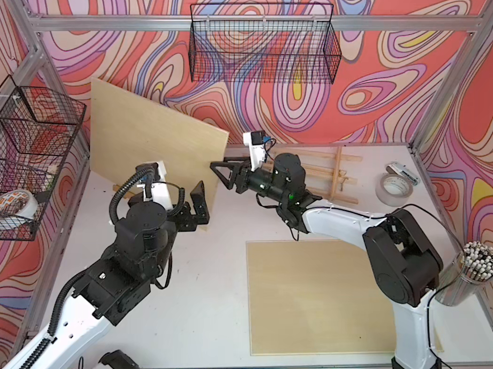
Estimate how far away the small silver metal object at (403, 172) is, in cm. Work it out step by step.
True size ≈ 10.3 cm
Edges: (388, 164), (418, 179)
Size in pixels = √((418 - 388)² + (179 - 164)²) = 34 px
Focal length ≈ 350 px
Distance from the camera = focal length · true size / size in pixels = 350 · 10.3 / 34 = 106.0 cm
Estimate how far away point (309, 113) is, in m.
1.174
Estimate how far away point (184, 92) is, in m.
1.099
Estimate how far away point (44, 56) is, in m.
0.956
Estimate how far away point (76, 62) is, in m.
1.012
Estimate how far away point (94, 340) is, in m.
0.468
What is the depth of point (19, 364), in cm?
42.5
